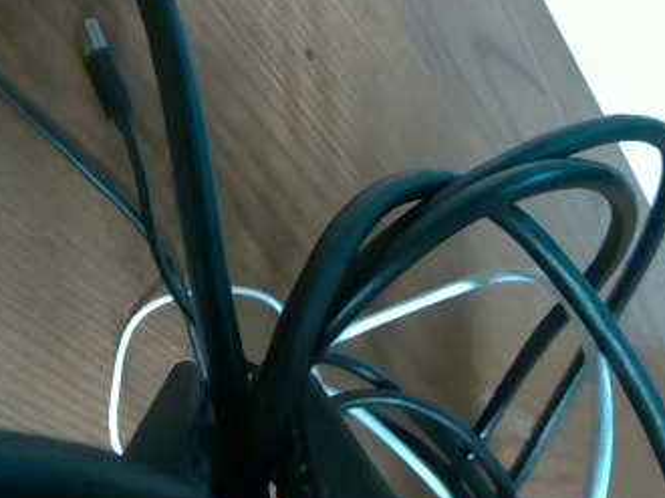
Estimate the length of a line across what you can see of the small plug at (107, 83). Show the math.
Real size ≈ 4.3 cm
Endpoints: (84, 24), (123, 121)
Size in pixels = sqrt((123 - 84)^2 + (121 - 24)^2) = 105 px
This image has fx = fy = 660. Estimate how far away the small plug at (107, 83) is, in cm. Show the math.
Distance from the camera = focal length * real size / size in pixels = 660 * 4.3 / 105 = 27.0 cm
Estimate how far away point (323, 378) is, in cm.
35.8
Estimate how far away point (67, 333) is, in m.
0.265
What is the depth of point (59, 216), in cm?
26.4
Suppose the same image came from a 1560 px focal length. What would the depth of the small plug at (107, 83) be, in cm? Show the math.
Distance from the camera = focal length * real size / size in pixels = 1560 * 4.3 / 105 = 63.9 cm
